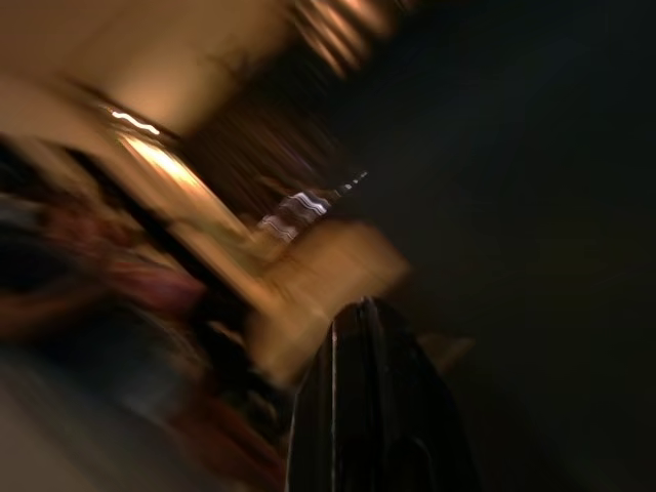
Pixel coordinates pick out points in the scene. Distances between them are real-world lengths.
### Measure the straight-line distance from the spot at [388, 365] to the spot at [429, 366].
1.0 cm

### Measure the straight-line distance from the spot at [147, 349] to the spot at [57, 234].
31.9 cm

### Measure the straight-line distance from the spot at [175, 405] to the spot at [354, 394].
97.5 cm

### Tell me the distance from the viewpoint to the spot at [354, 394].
7.5 cm

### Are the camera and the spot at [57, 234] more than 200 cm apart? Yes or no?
no

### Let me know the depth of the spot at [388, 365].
8.0 cm

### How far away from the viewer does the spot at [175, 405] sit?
92.1 cm

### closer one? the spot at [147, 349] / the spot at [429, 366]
the spot at [429, 366]

